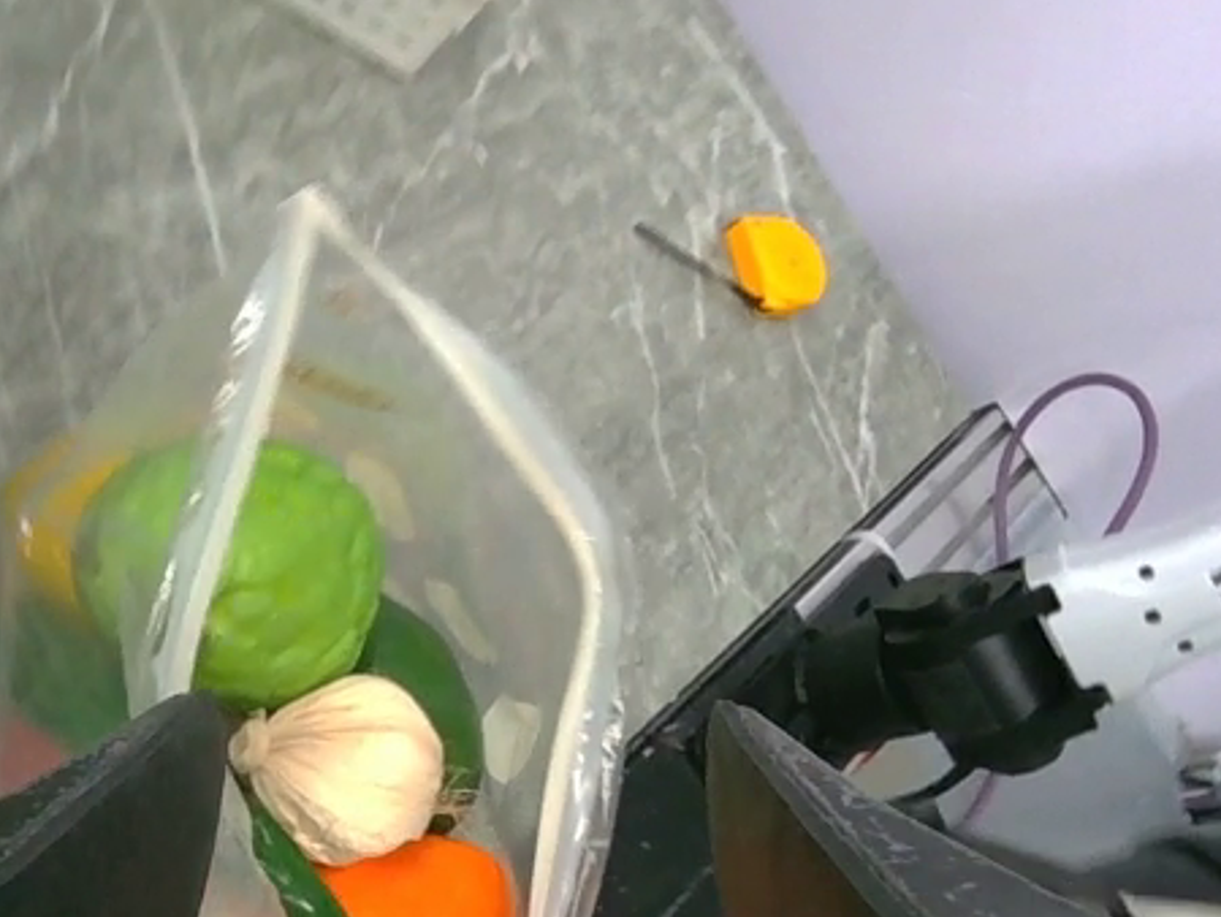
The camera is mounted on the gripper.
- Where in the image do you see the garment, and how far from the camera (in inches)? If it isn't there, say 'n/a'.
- n/a
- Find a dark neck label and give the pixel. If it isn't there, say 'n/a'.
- n/a
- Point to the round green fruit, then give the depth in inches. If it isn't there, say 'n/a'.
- x=272, y=568, 11 inches
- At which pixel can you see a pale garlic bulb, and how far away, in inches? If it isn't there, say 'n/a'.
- x=345, y=769, 11 inches
